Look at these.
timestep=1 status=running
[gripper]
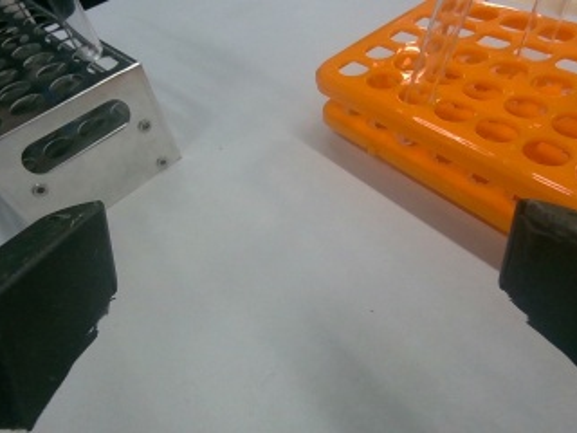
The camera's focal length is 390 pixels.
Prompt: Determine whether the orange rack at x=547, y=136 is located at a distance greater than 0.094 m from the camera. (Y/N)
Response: Y

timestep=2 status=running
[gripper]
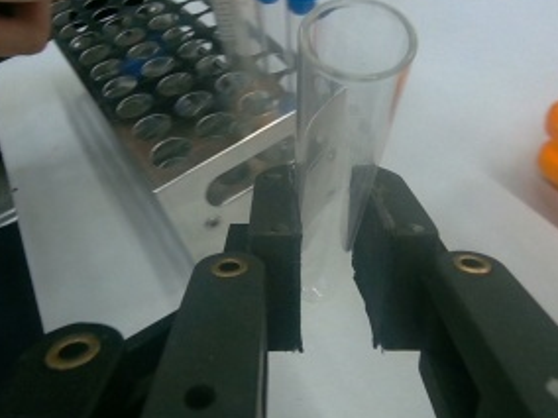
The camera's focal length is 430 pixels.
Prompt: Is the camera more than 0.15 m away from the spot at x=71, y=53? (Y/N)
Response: Y

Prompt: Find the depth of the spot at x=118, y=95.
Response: It's roughly 0.228 m from the lens.

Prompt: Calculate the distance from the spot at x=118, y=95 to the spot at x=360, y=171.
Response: They're about 0.188 m apart.

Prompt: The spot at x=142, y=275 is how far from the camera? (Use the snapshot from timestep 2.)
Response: Close to 0.244 m.

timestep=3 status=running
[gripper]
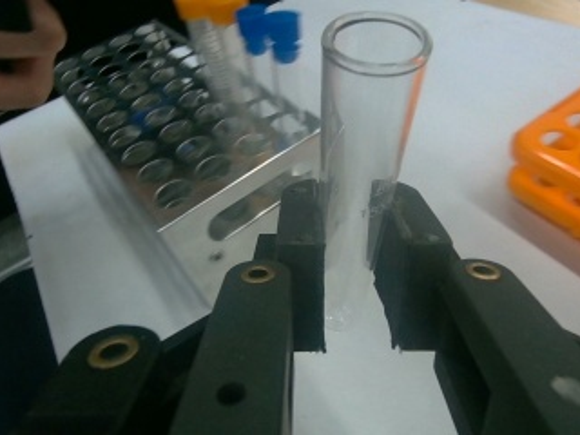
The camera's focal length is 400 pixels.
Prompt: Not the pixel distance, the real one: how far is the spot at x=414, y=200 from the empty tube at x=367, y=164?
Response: Around 0.024 m.

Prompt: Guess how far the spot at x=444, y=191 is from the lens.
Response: It's roughly 0.255 m from the lens.

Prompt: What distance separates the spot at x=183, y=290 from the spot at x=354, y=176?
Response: About 0.197 m, straight-line.

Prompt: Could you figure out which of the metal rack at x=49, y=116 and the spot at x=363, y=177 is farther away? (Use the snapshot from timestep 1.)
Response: The spot at x=363, y=177 is deeper.

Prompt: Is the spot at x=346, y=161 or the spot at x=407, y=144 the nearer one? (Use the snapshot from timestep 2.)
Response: The closer one is the spot at x=346, y=161.

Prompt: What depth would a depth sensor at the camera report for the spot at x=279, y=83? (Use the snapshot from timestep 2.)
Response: The depth is 0.209 m.

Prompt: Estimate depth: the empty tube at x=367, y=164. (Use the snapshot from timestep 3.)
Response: Roughly 0.073 m from the viewpoint.

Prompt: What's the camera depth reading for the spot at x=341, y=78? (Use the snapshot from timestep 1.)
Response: About 0.225 m.

